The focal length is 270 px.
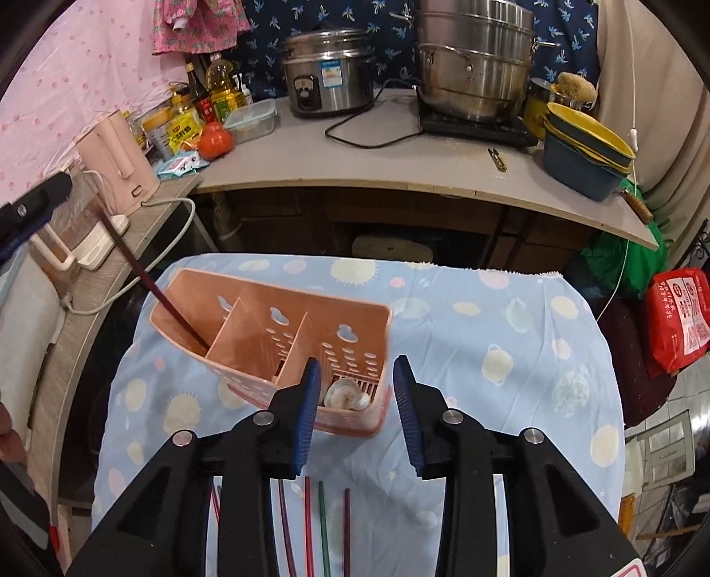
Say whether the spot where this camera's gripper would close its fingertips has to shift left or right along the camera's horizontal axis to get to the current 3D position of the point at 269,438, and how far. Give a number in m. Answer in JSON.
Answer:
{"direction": "left", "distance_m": 0.028}

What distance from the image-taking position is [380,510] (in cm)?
20.2

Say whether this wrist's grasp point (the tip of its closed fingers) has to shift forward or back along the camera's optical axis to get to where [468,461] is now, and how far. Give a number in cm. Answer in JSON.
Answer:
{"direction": "back", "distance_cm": 7.1}

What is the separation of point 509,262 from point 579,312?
1.449 feet

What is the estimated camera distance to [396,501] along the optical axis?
20.4 cm

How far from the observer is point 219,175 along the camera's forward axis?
0.522 metres

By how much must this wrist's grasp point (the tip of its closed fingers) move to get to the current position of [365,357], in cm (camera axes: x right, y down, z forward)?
(0.6, 1.2, 9.4)

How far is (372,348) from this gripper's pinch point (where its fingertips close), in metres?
0.076

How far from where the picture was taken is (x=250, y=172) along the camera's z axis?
503 mm

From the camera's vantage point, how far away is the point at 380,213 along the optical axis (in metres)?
0.622

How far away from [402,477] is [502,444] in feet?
0.632

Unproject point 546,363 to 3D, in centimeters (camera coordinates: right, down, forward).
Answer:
(20.1, 7.0, 23.7)

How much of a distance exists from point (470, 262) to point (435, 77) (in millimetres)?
556

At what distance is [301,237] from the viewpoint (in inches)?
30.48

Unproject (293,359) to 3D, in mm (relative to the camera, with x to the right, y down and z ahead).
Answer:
(-44, 43, 186)

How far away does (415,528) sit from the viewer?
0.612ft

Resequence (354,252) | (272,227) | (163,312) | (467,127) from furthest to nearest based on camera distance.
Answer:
1. (354,252)
2. (272,227)
3. (467,127)
4. (163,312)

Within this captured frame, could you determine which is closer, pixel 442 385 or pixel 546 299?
pixel 442 385

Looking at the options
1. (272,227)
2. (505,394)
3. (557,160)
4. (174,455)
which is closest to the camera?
(174,455)

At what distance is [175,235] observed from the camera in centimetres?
54.7

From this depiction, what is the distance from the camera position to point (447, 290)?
1.071 feet

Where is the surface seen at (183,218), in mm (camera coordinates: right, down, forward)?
(-416, -193, 545)

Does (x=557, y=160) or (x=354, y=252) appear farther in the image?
(x=354, y=252)

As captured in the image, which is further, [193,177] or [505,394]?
[193,177]

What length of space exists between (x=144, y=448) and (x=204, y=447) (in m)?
0.328

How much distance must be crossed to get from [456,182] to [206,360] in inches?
17.74

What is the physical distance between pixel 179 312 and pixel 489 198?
472mm
